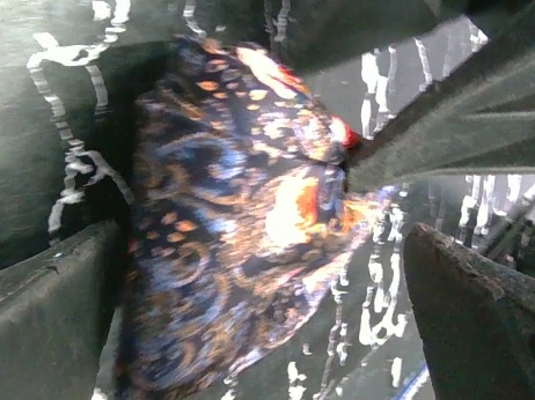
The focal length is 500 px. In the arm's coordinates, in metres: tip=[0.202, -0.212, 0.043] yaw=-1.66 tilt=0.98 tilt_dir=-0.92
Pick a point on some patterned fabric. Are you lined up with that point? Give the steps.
Patterned fabric: at (251, 226)
Spot straight below the gripper: (260, 231)
Gap right in the image ≈ -0.017 m
Gap up in the image ≈ 0.010 m
Image right, in the arm's axes = (cos(yaw), sin(yaw)) = (cos(-1.66), sin(-1.66)) = (-0.089, -0.996)
Image up, in the arm's axes = (-sin(yaw), cos(yaw)) = (0.996, -0.089)
Move = gap right * image right + gap up * image up = -0.017 * (-0.089, -0.996) + 0.010 * (0.996, -0.089) = (0.011, 0.016) m
New position = tip + move = (0.202, -0.212) + (0.011, 0.016) = (0.213, -0.196) m
Length of the move = sqrt(0.011^2 + 0.016^2) = 0.019 m
Lined up (within 0.02 m)? 0.019 < 0.02, so yes
